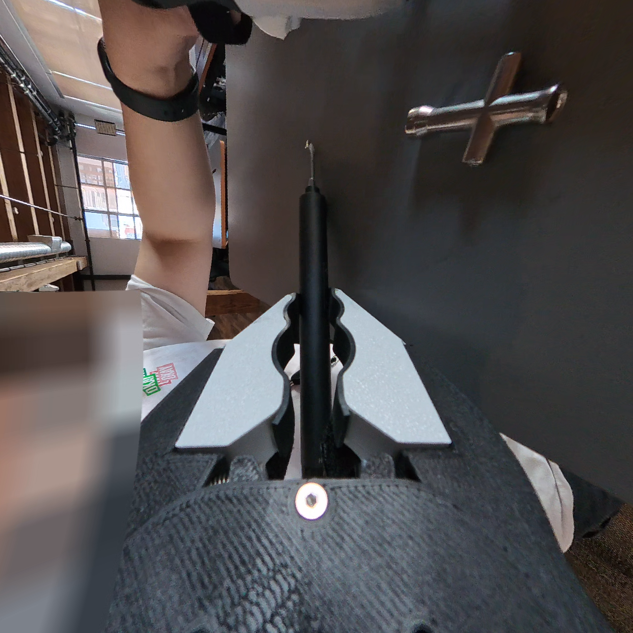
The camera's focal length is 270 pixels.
<question>In the actual world, pixel x=552, y=356 is how far from pixel x=550, y=76? No need to be exact.</question>
<answer>Approximately 8 centimeters.</answer>
<question>Need the farther of pixel x=270, y=146 and pixel x=580, y=494 from the camera.</question>
<answer>My answer is pixel x=580, y=494.</answer>
<question>Tell me how far it is between pixel x=452, y=409 and pixel x=580, y=494. No need to be exact.</question>
<answer>Estimated: 34 centimeters.</answer>
